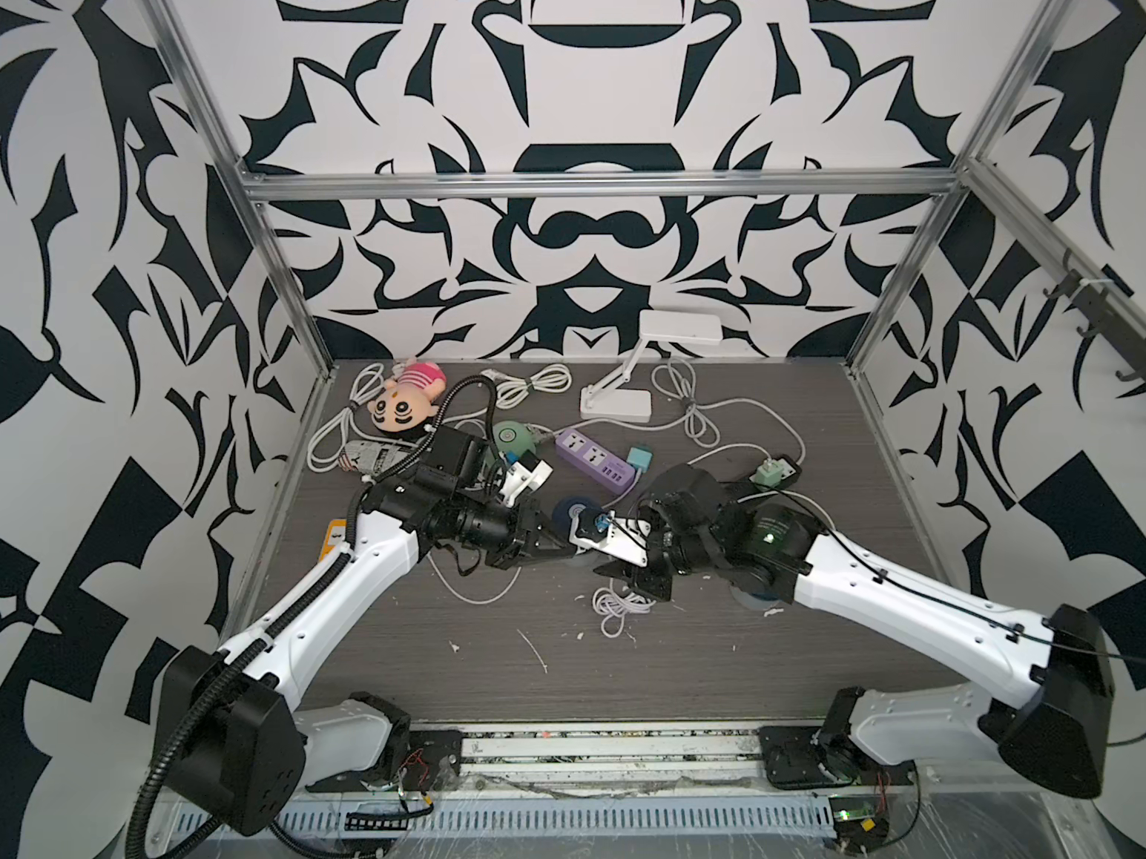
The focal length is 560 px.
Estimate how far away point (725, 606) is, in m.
0.892
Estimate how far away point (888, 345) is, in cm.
116.9
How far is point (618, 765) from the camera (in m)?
0.754
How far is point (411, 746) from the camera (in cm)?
75.5
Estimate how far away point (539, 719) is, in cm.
79.3
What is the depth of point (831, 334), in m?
1.214
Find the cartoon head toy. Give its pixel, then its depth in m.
(412, 390), 1.068 m
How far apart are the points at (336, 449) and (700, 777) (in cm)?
80.3
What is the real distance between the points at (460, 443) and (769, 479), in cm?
57.7
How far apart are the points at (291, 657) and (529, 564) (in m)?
0.304
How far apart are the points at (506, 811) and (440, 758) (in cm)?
10.7
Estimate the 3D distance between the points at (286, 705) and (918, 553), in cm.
97.5
